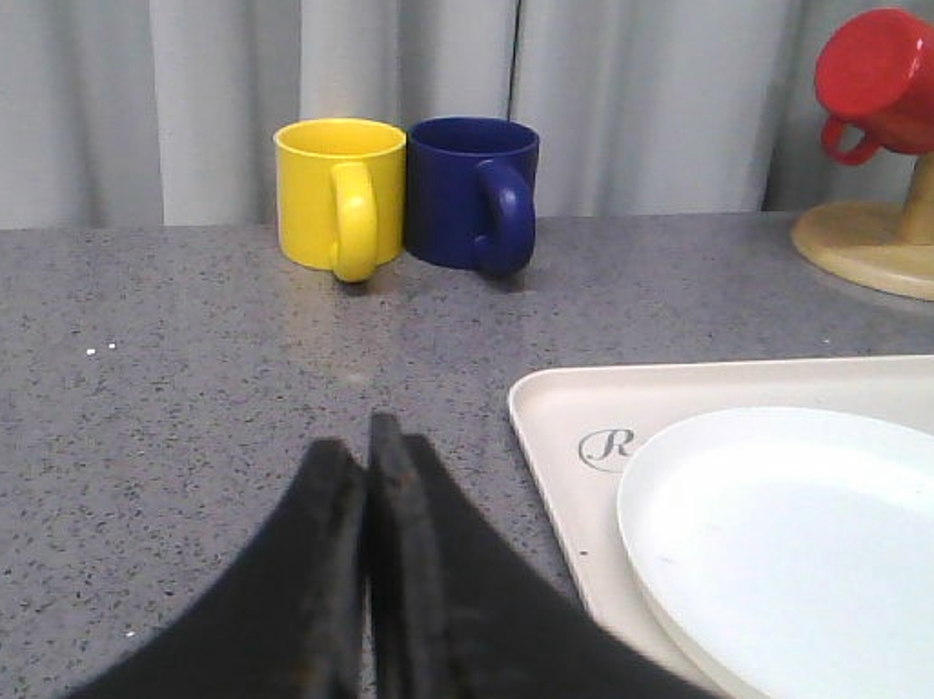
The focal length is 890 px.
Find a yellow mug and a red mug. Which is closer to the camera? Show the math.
Yellow mug: at (339, 164), depth ≈ 56.4 cm
Red mug: at (882, 64), depth ≈ 51.1 cm
Comparison: 51.1 < 56.4
Answer: red mug
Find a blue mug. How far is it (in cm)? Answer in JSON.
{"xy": [468, 219], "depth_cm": 58.5}
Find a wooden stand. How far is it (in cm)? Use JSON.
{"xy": [885, 246], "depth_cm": 61.3}
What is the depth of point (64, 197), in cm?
66.9
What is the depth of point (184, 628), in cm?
7.3
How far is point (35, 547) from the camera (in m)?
0.363
